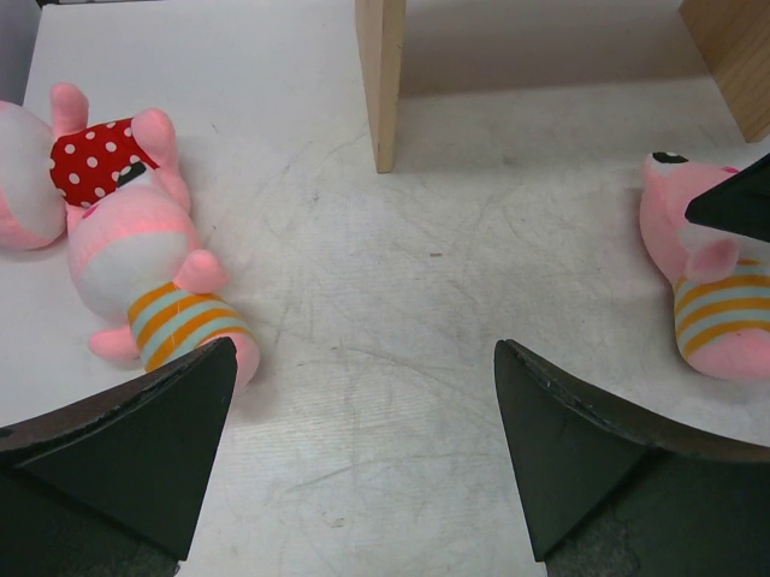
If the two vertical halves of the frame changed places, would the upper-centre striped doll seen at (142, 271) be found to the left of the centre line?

no

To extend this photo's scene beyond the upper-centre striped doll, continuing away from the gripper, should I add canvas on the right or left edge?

left

